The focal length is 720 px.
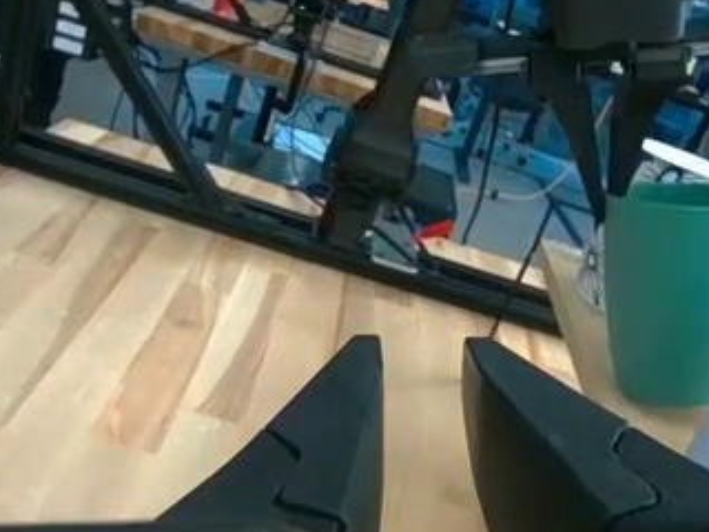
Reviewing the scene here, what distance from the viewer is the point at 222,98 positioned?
3.17m

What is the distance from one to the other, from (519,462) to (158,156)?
0.81 meters

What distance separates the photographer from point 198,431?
1.529 feet

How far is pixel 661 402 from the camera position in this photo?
1.143 ft

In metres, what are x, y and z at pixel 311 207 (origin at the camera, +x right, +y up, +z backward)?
(-0.050, 0.069, -0.836)

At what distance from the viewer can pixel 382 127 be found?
67.5cm

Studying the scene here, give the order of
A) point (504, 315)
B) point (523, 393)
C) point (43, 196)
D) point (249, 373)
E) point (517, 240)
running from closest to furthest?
point (523, 393), point (249, 373), point (43, 196), point (504, 315), point (517, 240)

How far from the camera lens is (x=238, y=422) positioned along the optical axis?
48.7 centimetres

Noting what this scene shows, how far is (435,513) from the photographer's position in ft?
1.54

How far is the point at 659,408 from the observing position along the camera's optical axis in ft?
1.15

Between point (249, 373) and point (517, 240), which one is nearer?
point (249, 373)

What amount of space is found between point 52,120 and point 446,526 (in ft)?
2.12

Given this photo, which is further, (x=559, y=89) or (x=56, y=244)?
(x=56, y=244)

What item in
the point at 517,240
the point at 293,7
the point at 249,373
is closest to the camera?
the point at 249,373

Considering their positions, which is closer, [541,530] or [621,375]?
[541,530]

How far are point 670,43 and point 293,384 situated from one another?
0.35 meters

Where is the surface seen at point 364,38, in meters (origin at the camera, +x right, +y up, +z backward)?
(0.025, 0.564, -1.769)

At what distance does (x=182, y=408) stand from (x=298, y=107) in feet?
4.32

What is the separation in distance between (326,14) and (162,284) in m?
1.31

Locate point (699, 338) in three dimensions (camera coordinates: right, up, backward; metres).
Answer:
(0.161, -0.033, -0.333)

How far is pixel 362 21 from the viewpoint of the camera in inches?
71.77

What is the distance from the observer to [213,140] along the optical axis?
315.4 cm

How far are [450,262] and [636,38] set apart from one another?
507 millimetres
